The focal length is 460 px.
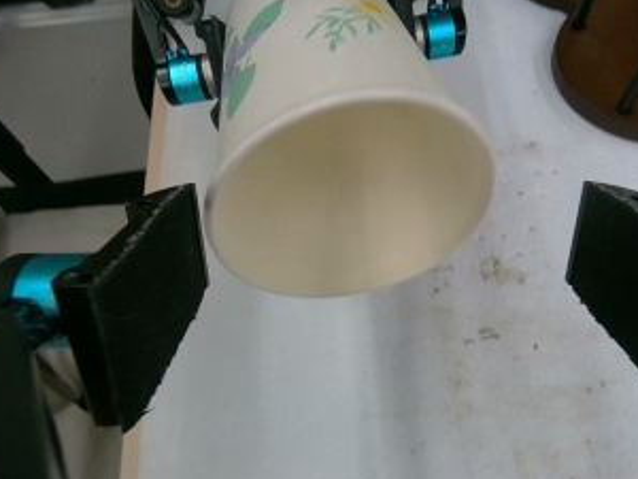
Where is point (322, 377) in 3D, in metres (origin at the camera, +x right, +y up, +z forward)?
(0.002, -0.063, 0.211)

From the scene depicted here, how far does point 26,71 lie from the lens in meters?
1.40

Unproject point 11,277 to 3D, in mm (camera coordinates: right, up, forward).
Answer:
(-49, -6, 77)

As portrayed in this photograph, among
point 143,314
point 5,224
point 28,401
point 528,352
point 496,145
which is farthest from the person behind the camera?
point 5,224

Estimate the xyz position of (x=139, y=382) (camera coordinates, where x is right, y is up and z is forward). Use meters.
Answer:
(-0.028, -0.022, 0.075)

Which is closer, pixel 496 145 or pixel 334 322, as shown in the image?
pixel 334 322

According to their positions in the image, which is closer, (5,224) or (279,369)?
(279,369)

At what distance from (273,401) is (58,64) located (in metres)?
1.51

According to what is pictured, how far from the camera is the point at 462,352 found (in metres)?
0.20

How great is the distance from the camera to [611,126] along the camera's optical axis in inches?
9.26

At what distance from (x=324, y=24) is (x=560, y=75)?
0.21 meters

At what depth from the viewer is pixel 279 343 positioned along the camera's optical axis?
0.22m

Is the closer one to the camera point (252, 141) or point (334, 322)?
point (252, 141)

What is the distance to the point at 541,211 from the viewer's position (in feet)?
0.74

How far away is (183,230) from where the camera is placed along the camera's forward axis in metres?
0.09

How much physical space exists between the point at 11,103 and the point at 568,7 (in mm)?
1496

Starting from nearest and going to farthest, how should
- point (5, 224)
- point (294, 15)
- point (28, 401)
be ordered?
point (28, 401) → point (294, 15) → point (5, 224)

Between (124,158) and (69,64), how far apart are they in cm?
42.9

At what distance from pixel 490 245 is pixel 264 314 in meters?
0.12

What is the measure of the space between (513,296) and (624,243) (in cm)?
13.7

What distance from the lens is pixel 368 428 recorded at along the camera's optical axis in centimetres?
19.9

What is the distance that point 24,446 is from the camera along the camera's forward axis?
0.05 meters

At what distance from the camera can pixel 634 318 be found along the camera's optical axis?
80 mm
